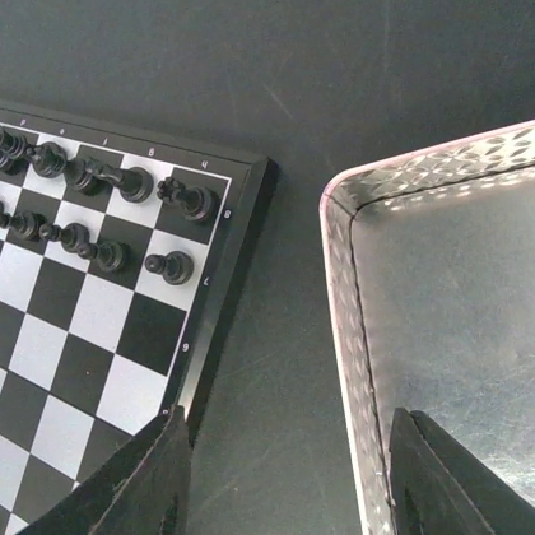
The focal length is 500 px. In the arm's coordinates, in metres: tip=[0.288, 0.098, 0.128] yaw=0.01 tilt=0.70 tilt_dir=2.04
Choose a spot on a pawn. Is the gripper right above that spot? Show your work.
Pawn: at (176, 265)
Going straight down, the gripper lands at: (386, 391)
Error right in the image ≈ -0.087 m
Error up in the image ≈ 0.054 m
Image right, in the arm's axes = (cos(yaw), sin(yaw)) = (cos(0.01), sin(0.01)) = (1.000, 0.010)
Image up, in the arm's axes = (-sin(yaw), cos(yaw)) = (-0.010, 1.000)
Move = error right · image right + error up · image up = -0.087 · (1.000, 0.010) + 0.054 · (-0.010, 1.000) = (-0.088, 0.053) m
Target = tip + move = (0.288, 0.098) + (-0.088, 0.053) = (0.200, 0.151) m
Distance to move = √((-0.088)² + 0.053²) = 0.103 m
Lined up (within 0.02 m)? 0.103 ≥ 0.02, so no
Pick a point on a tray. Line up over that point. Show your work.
Tray: at (507, 264)
Going straight down, the gripper lands at: (386, 391)
Error right in the image ≈ 0.048 m
Error up in the image ≈ 0.050 m
Image right, in the arm's axes = (cos(yaw), sin(yaw)) = (cos(0.01), sin(0.01)) = (1.000, 0.010)
Image up, in the arm's axes = (-sin(yaw), cos(yaw)) = (-0.010, 1.000)
Move = error right · image right + error up · image up = 0.048 · (1.000, 0.010) + 0.050 · (-0.010, 1.000) = (0.048, 0.050) m
Target = tip + move = (0.288, 0.098) + (0.048, 0.050) = (0.336, 0.148) m
Distance to move = √(0.048² + 0.050²) = 0.069 m
Lined up before the move (within 0.02 m)? 0.069 ≥ 0.02, so no
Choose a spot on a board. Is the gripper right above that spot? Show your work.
Board: at (23, 359)
Going straight down, the gripper lands at: (386, 391)
Error right in the image ≈ -0.186 m
Error up in the image ≈ 0.012 m
Image right, in the arm's axes = (cos(yaw), sin(yaw)) = (cos(0.01), sin(0.01)) = (1.000, 0.010)
Image up, in the arm's axes = (-sin(yaw), cos(yaw)) = (-0.010, 1.000)
Move = error right · image right + error up · image up = -0.186 · (1.000, 0.010) + 0.012 · (-0.010, 1.000) = (-0.186, 0.010) m
Target = tip + move = (0.288, 0.098) + (-0.186, 0.010) = (0.102, 0.108) m
Distance to move = √((-0.186)² + 0.010²) = 0.186 m
Lined up (within 0.02 m)? 0.186 ≥ 0.02, so no
